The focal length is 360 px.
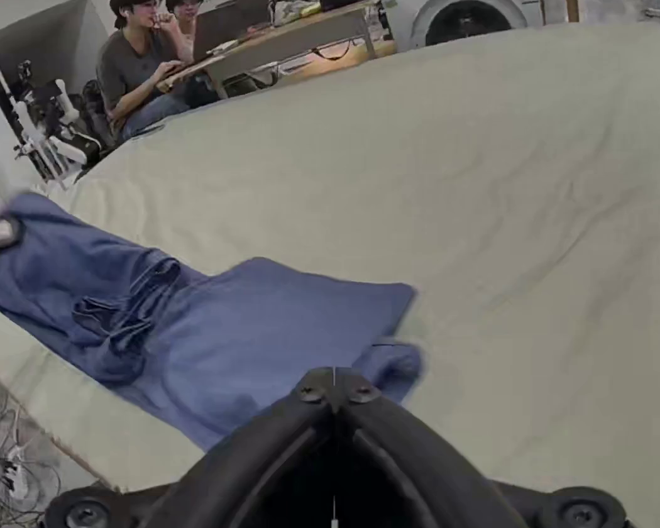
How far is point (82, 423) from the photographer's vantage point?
283 millimetres

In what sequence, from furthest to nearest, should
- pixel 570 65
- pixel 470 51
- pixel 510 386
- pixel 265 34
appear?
pixel 265 34 > pixel 470 51 > pixel 570 65 > pixel 510 386

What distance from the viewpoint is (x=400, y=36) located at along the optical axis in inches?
45.28

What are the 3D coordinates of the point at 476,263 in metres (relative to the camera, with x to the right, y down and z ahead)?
(0.118, 0.002, 0.275)

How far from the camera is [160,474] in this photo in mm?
227

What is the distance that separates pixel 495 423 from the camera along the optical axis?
0.186 metres

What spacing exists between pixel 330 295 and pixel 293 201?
187mm

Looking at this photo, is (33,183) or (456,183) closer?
(456,183)

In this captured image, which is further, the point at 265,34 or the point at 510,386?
the point at 265,34

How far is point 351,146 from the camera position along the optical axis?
0.507 metres

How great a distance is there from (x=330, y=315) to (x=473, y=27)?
4.290 ft

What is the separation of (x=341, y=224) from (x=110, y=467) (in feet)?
1.066

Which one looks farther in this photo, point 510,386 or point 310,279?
point 310,279

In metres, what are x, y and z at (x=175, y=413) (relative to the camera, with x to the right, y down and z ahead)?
(-0.121, 0.123, 0.256)

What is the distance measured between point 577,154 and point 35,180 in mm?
4674

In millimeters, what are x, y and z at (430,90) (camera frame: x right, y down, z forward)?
(189, -317, 589)

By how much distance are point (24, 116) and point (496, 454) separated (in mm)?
3592

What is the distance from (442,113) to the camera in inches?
19.44

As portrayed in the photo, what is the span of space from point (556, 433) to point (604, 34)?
93.4 cm

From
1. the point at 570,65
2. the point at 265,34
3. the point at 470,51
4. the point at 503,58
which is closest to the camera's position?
the point at 570,65

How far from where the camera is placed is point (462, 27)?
1.068 m

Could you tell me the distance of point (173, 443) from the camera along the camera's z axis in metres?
0.246

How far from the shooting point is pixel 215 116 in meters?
1.028
